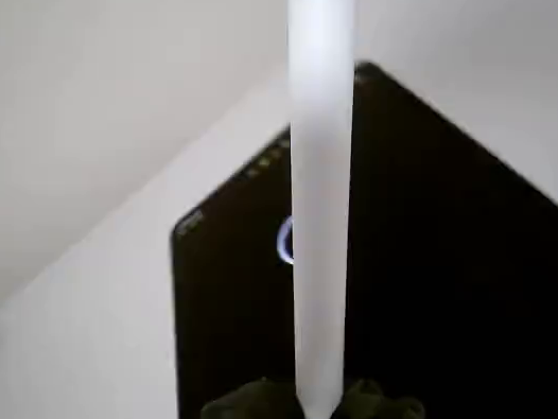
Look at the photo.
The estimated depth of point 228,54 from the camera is fourteen inches.
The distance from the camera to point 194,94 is fourteen inches.
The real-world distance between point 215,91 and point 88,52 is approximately four inches.
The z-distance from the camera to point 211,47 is thirteen inches.
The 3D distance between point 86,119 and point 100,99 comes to one inch.
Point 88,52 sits twelve inches from the camera.
